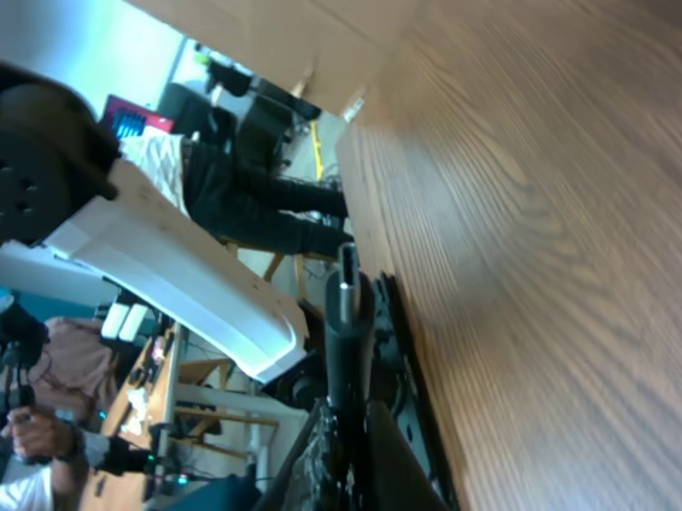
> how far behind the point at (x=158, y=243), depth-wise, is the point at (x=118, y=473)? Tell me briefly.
The gap is 99.4 centimetres.
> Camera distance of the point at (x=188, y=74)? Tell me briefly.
About 349.9 centimetres from the camera.
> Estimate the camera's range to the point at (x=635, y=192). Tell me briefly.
Approximately 33.3 centimetres.
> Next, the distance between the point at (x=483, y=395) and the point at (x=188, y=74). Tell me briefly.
That's roughly 366.2 centimetres.
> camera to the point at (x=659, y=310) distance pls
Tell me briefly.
The depth is 29.4 centimetres.
